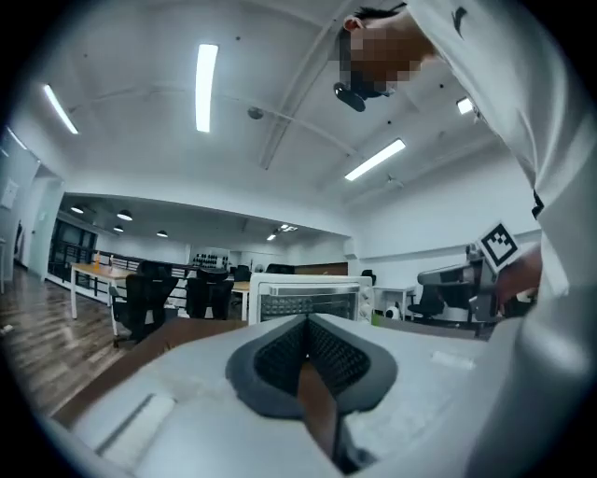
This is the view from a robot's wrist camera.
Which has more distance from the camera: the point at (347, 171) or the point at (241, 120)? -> the point at (347, 171)
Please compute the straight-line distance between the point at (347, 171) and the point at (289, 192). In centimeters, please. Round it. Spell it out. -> one hundred thirty-five centimetres
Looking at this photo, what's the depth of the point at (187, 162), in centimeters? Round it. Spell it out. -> two hundred fifteen centimetres
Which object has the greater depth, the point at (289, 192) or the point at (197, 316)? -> the point at (289, 192)
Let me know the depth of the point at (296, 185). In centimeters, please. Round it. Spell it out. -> three hundred twenty-six centimetres
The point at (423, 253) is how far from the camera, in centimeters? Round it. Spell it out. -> two hundred thirty-two centimetres
